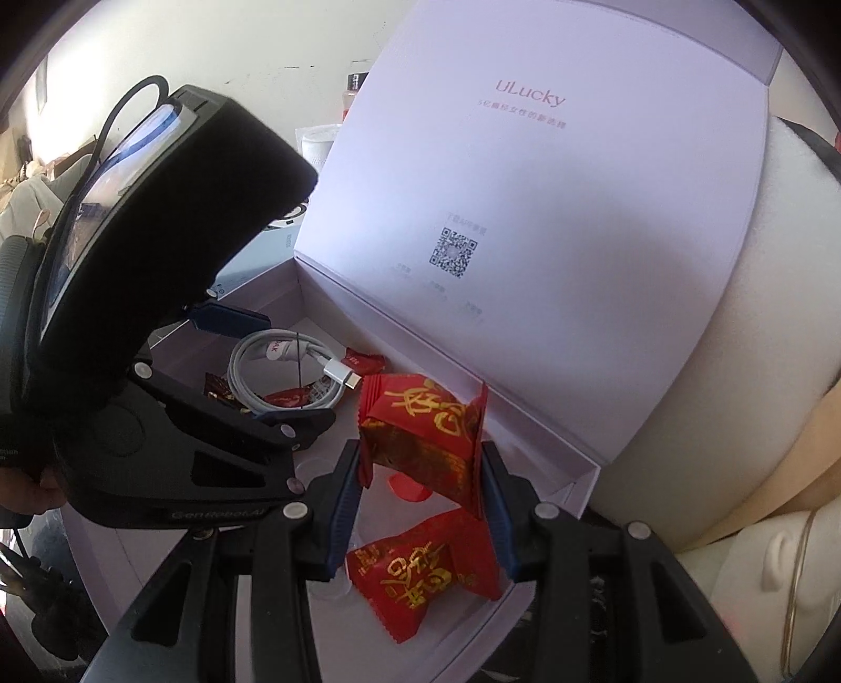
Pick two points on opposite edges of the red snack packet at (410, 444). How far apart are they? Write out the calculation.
Real span ≈ 4.0 cm
Opposite edges: (360, 442), (480, 447)
Apparent span = sqrt((480 - 360)^2 + (447 - 442)^2) = 120 px
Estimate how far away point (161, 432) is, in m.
0.066
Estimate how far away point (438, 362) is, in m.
0.161
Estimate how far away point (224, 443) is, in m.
0.097
